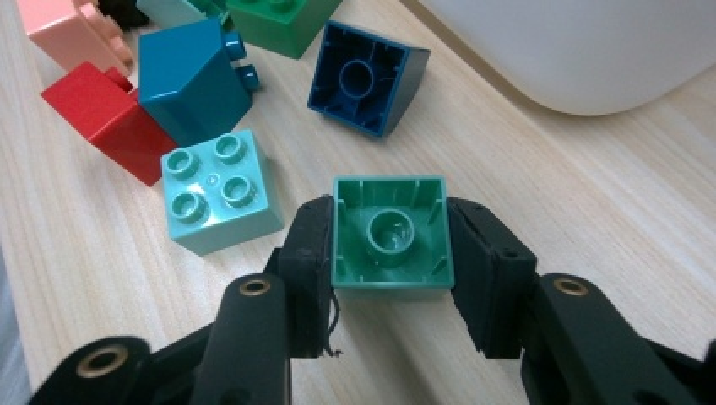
- Quick one: depth of point column 487, row 78? (Unit: cm)
- The camera is 14.8 centimeters from point column 487, row 78.
- Camera distance of the green brick @ column 390, row 233? (Unit: cm)
- It's roughly 10.1 centimeters from the lens.
- What's the distance to point column 703, row 235 from the camera position? (Unit: cm)
- 11.6 centimeters from the camera.
- I wonder if point column 576, row 34 is further away from the camera than point column 73, row 287. Return a boolean.
- False
- How much farther from the camera is point column 49, row 184 than point column 603, row 250? (Unit: cm)
- That's about 2.7 centimeters.
- Between point column 576, row 34 and the green brick @ column 390, row 233, what's the distance? (Unit: cm)
- About 7.6 centimeters, straight-line.
- Is the gap between the camera and point column 632, row 29 smaller than 20 centimeters? Return a boolean.
- True
